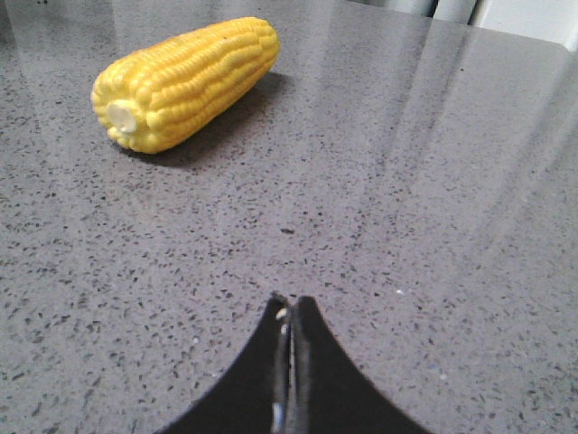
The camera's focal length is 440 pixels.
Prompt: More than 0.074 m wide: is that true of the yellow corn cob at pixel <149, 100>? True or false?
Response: false

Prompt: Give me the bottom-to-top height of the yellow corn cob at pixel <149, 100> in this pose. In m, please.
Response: 0.047 m

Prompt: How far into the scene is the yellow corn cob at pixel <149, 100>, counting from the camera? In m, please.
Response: 0.210 m

